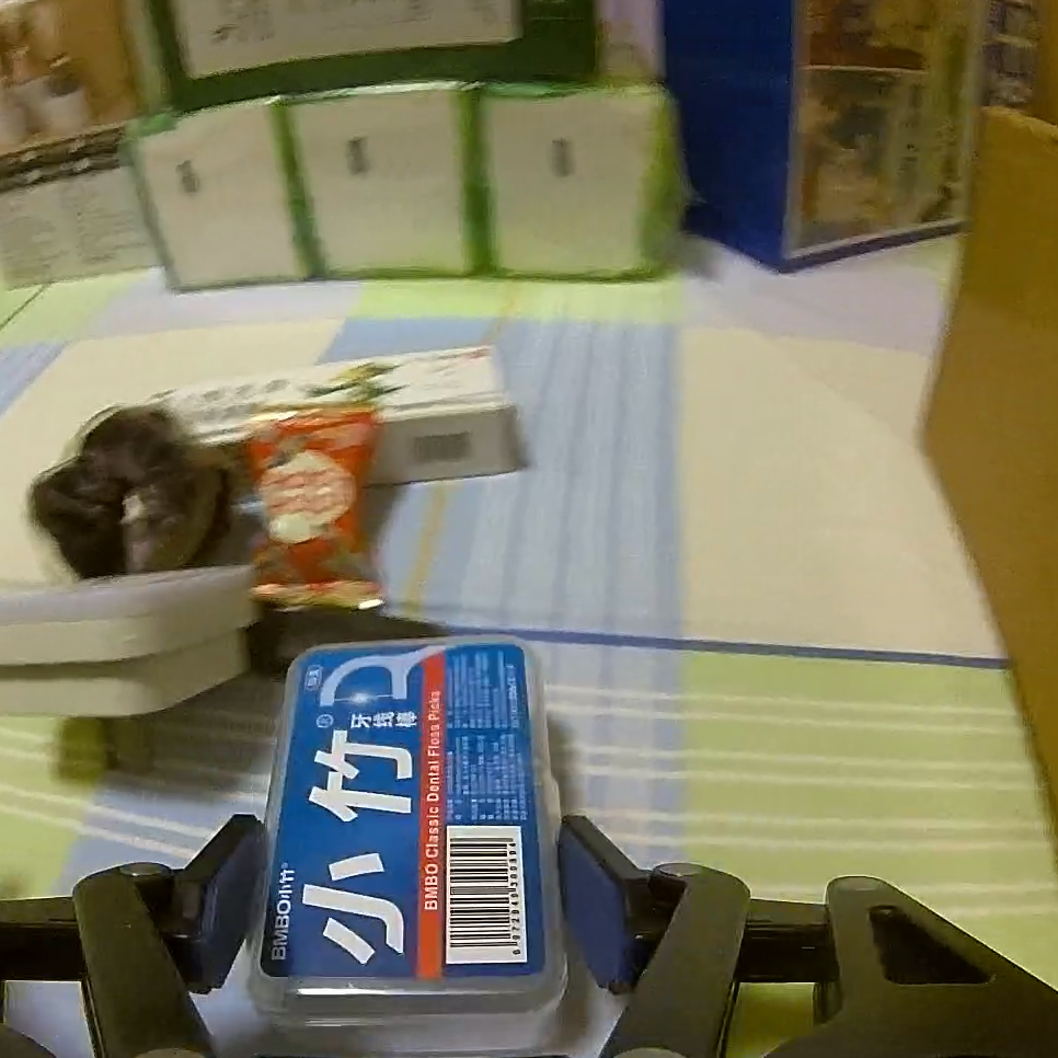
Q1. The blue label located at (407,864) — how wide is it in reality in mm?
A1. 41 mm

Q2. Which of the cardboard box located at (839,24) and the blue label located at (407,864) is at the front, depth-wise?
A2. The blue label

